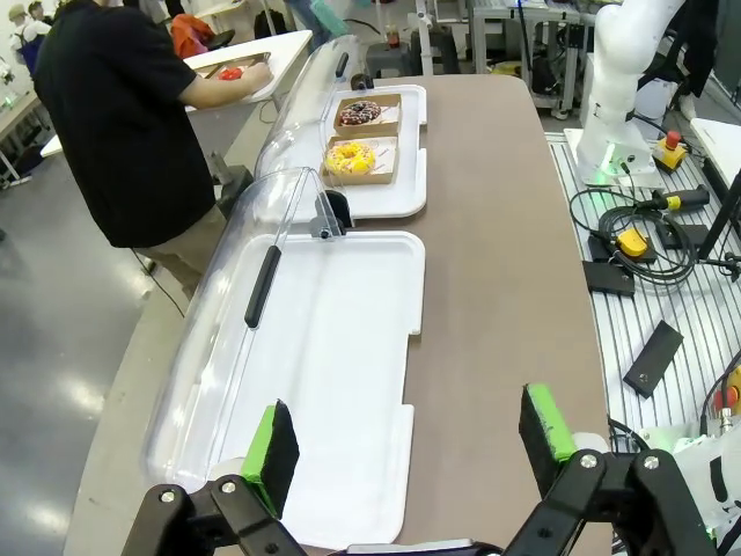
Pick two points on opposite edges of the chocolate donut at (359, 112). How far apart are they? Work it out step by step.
Real span: about 8.6 cm
Edges: (340, 112), (380, 112)
Span in the image = 380 - 340 = 40 px
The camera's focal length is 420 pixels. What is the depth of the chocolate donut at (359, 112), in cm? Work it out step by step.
Depth = focal length * real span / span in the image = 420 * 8.6 / 40 = 90.3 cm
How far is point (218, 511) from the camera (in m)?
0.090
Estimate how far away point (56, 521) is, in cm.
125.9
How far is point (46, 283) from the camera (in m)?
2.226
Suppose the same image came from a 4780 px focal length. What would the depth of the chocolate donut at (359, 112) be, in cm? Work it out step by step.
Depth = focal length * real span / span in the image = 4780 * 8.6 / 40 = 1027.7 cm
